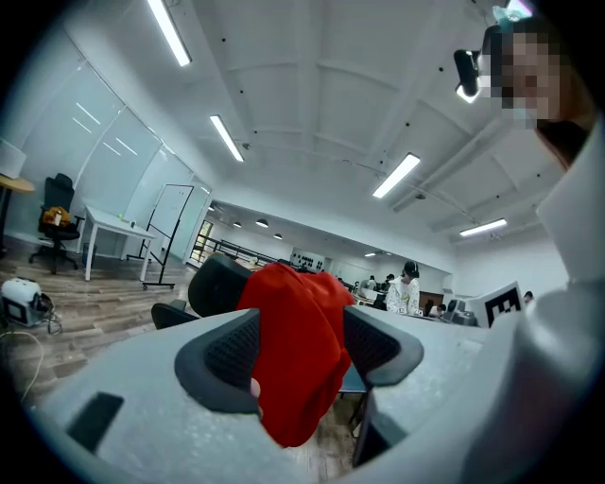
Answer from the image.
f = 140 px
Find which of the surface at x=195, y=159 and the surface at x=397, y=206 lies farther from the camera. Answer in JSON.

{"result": "surface at x=397, y=206"}

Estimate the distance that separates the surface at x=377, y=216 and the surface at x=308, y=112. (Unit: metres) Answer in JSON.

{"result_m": 3.24}

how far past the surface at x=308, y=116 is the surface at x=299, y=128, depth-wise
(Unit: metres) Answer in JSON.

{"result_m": 0.37}

